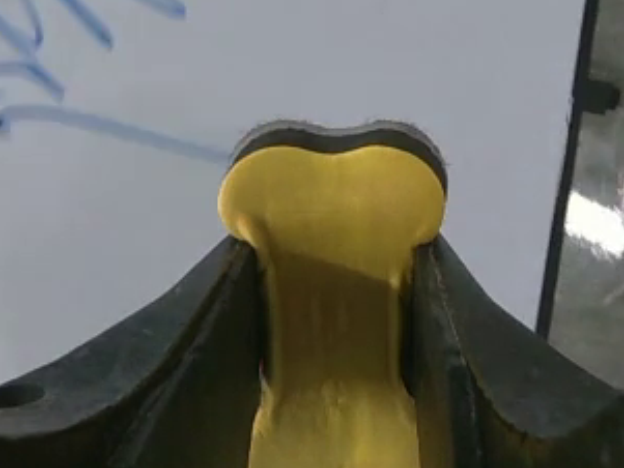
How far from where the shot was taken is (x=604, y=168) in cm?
32.8

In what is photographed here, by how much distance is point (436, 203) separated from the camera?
12.8cm

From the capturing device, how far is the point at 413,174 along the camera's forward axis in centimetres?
12.6

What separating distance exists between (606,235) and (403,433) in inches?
8.49

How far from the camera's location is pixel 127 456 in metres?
0.066

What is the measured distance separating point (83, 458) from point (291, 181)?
7.7cm

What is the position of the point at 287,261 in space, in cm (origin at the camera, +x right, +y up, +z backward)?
(-0.4, -0.4, -13.2)

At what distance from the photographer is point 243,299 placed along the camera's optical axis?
0.118 metres

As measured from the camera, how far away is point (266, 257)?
0.429 feet

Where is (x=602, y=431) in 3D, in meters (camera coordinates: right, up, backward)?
(0.012, -0.008, -0.034)

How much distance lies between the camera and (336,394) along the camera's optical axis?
14.2 cm

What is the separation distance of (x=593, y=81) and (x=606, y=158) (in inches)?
1.46

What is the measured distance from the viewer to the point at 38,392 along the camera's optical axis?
7.9cm

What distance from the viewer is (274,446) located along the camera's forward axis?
5.80 inches

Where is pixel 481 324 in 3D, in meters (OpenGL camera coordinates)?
(0.020, -0.011, -0.098)
